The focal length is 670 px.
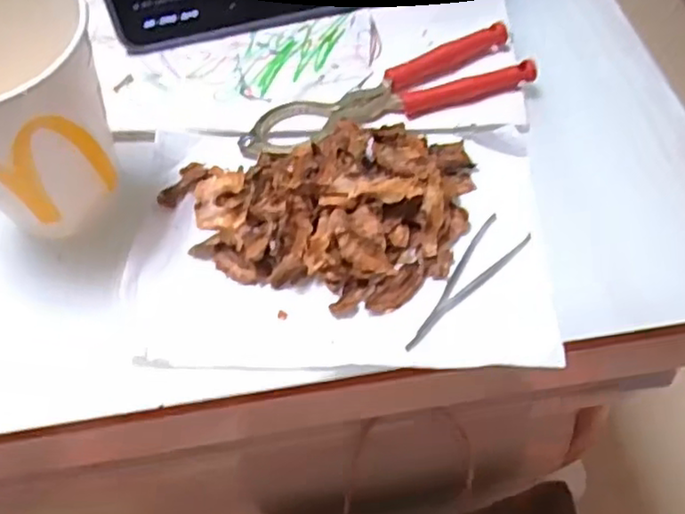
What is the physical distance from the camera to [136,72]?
38.8 centimetres

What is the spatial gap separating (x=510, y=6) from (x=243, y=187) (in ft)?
0.668

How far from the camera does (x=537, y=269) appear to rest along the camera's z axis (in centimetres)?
30.1

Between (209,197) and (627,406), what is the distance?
621 millimetres

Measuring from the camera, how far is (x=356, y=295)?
0.293 metres

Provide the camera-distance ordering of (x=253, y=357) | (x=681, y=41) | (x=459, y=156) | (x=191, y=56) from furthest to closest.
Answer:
(x=681, y=41)
(x=191, y=56)
(x=459, y=156)
(x=253, y=357)

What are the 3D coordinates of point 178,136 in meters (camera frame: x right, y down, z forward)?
(-0.086, -0.063, 0.353)

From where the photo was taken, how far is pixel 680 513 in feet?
2.365

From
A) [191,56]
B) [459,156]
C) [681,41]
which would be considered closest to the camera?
[459,156]

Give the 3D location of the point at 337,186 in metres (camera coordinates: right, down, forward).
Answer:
(-0.002, -0.031, 0.298)

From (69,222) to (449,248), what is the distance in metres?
0.177

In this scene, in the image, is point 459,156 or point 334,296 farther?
point 459,156

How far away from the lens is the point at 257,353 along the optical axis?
0.939ft

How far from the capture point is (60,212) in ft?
1.003

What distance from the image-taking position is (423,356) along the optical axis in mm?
278

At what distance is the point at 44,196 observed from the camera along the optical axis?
0.292m

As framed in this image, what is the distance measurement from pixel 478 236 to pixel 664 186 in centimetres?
9.9

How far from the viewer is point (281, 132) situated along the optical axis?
354 millimetres

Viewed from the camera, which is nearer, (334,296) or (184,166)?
(334,296)

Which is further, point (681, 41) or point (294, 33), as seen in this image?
point (681, 41)

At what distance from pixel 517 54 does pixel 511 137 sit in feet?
0.248

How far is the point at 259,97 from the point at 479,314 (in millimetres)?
176

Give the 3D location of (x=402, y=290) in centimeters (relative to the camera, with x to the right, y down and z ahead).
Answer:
(2.6, 1.5, 29.4)
